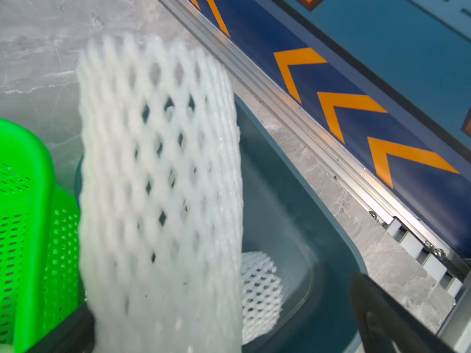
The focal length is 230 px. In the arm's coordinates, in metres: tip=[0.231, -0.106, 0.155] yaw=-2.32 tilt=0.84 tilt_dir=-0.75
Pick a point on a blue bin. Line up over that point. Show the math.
Blue bin: pixel (291, 227)
Where the gripper would land: (241, 267)
Error right in the picture ≈ 0.053 m
Error up in the picture ≈ 0.037 m
Picture right, in the arm's axes = (cos(yaw), sin(yaw)) = (cos(-2.32), sin(-2.32)) = (-0.681, -0.732)
Picture up, in the arm's axes = (-sin(yaw), cos(yaw)) = (0.732, -0.681)
Move = error right * picture right + error up * picture up = 0.053 * (-0.681, -0.732) + 0.037 * (0.732, -0.681) = (-0.009, -0.064) m
New position = tip + move = (0.231, -0.106) + (-0.009, -0.064) = (0.222, -0.170) m
Distance to move = sqrt((-0.009)^2 + (-0.064)^2) = 0.065 m
Lined up to begin with (within 0.02 m)? 0.065 >= 0.02, so no
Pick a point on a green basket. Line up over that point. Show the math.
Green basket: pixel (0, 217)
Where the gripper would land: (241, 267)
Error right in the picture ≈ -0.253 m
Error up in the picture ≈ 0.042 m
Picture right, in the arm's axes = (cos(yaw), sin(yaw)) = (cos(-2.32), sin(-2.32)) = (-0.681, -0.732)
Picture up, in the arm's axes = (-sin(yaw), cos(yaw)) = (0.732, -0.681)
Move = error right * picture right + error up * picture up = -0.253 * (-0.681, -0.732) + 0.042 * (0.732, -0.681) = (0.203, 0.157) m
New position = tip + move = (0.231, -0.106) + (0.203, 0.157) = (0.434, 0.051) m
Distance to move = sqrt(0.203^2 + 0.157^2) = 0.257 m
Lined up to begin with (within 0.02 m)? 0.257 >= 0.02, so no
